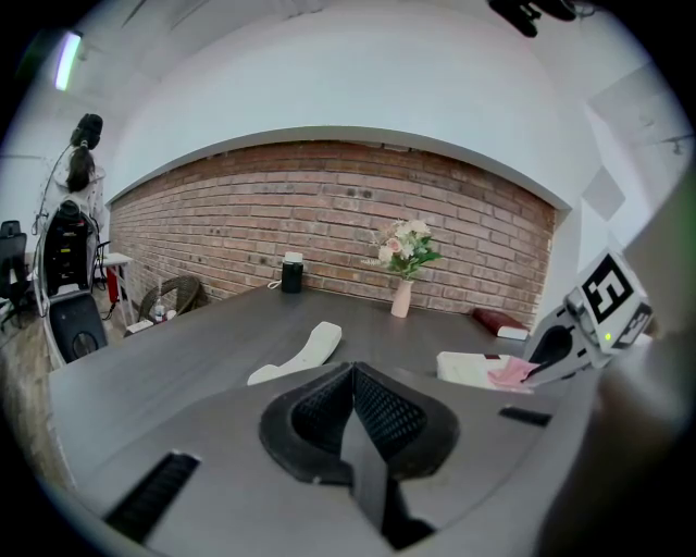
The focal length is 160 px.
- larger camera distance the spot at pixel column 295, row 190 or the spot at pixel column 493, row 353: The spot at pixel column 295, row 190.
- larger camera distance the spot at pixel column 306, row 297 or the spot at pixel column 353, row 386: The spot at pixel column 306, row 297.
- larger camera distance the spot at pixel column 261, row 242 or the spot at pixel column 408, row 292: The spot at pixel column 261, row 242.
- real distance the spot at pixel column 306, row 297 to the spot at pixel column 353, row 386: 529mm.
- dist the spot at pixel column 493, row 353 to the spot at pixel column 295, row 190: 950mm.
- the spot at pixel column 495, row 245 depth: 605mm.
